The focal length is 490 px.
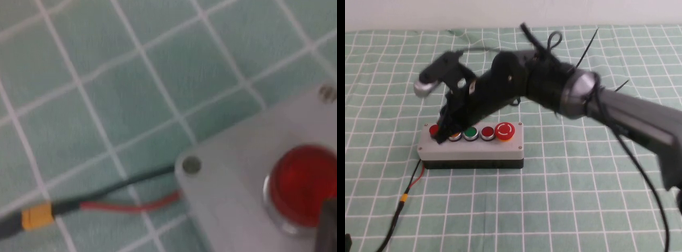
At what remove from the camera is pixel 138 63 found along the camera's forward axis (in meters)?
0.28

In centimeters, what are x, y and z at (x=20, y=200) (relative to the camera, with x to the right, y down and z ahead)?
(-7.8, 3.9, 25.6)

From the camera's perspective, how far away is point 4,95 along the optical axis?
27.8 cm

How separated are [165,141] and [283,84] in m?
0.07

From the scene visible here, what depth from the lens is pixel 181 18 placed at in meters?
0.28

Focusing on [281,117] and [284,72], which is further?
[284,72]

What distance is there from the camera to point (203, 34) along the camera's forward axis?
277mm

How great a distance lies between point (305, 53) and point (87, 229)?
14.9 centimetres

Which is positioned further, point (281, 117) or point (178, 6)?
point (178, 6)

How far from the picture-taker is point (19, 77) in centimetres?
28.1

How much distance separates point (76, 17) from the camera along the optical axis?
29.1 cm

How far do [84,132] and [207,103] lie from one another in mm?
68

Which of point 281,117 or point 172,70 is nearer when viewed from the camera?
point 281,117

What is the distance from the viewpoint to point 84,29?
0.944 ft

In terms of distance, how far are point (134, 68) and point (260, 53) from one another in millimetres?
70

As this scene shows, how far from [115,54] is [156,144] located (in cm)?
6.0

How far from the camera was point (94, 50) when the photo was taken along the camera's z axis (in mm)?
282

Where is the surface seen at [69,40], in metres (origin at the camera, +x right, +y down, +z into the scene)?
(-0.058, -0.050, 0.286)

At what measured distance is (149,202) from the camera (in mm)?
252

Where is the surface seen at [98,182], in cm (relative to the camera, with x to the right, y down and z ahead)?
(-3.7, 3.0, 25.5)
